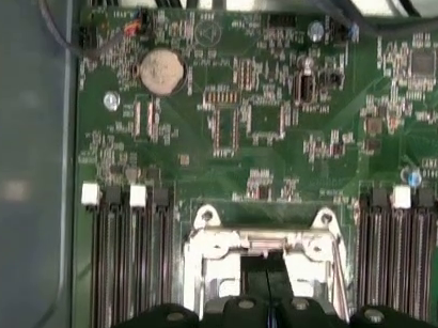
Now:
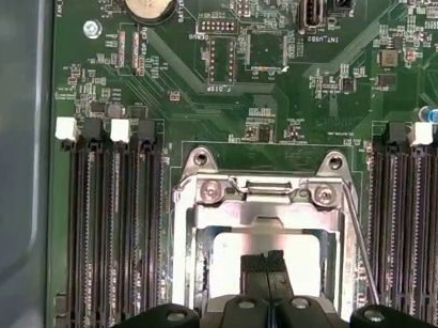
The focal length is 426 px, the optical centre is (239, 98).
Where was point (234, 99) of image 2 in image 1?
[237, 162]
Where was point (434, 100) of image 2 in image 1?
[414, 162]
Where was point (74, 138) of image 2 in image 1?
[97, 201]
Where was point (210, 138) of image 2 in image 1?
[216, 196]
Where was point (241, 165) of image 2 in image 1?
[243, 220]
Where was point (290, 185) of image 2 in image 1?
[286, 239]
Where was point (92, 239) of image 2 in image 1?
[112, 287]
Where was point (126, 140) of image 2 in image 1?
[143, 204]
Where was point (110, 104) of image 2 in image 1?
[128, 167]
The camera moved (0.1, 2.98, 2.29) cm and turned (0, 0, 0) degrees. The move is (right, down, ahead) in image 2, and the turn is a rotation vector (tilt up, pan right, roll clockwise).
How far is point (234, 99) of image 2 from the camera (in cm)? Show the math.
In image 1: (237, 162)
Lens distortion: small
With the camera's turn undone = (237, 162) rotated by (0, 0, 0) degrees = (237, 162)
Disparity in y = 162 - 99 = 63 px
Pixels from centre = 162 - 98 = 64 px
Depth = (focal length * move down - pixels from centre * move ahead) / disparity = (426 * 2.98 - 64 * 2.29) / 63 = (1269.48 - 146.56) / 63 = 1122.92 / 63 = 17.8 cm
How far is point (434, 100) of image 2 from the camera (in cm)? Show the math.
In image 1: (414, 162)
Lens distortion: small
With the camera's turn undone = (414, 162) rotated by (0, 0, 0) degrees = (414, 162)
Disparity in y = 162 - 100 = 62 px
Pixels from centre = 162 - 98 = 64 px
Depth = (focal length * move down - pixels from centre * move ahead) / disparity = (426 * 2.98 - 64 * 2.29) / 62 = (1269.48 - 146.56) / 62 = 1122.92 / 62 = 18.1 cm
